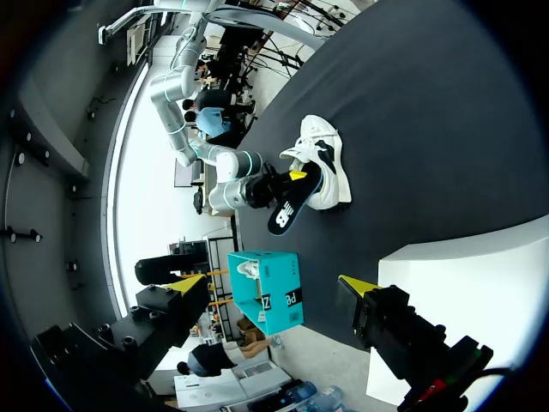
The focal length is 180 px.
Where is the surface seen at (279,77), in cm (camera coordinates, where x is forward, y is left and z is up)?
(205.3, -8.9, 186.5)

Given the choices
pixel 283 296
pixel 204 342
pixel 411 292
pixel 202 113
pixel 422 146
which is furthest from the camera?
pixel 204 342

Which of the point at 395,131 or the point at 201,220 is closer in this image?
the point at 395,131

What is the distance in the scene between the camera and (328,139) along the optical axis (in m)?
0.428

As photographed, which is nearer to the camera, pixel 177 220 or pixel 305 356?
pixel 305 356

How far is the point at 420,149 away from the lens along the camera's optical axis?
253 millimetres

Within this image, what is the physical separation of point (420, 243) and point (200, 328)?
3761 mm

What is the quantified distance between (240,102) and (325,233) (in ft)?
11.604

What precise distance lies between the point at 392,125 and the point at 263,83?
2.918m

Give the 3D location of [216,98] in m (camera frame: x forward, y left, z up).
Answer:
(2.513, 0.942, 1.875)

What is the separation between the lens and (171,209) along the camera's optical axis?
302.7cm

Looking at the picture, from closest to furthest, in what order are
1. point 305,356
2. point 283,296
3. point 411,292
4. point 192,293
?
point 192,293, point 411,292, point 283,296, point 305,356

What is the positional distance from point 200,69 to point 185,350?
5449 millimetres

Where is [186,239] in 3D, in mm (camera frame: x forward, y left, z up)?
(3078, 1605, -534)

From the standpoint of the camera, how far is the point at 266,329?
0.527m

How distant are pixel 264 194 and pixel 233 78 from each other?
357.7cm

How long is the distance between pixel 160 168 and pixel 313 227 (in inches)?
137.62

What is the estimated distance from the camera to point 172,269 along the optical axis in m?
1.987

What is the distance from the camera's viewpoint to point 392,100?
0.284 metres

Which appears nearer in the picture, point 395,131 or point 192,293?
point 192,293

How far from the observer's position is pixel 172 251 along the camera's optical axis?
2.559 meters

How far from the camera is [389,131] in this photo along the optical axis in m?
0.311

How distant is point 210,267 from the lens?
2.745 m
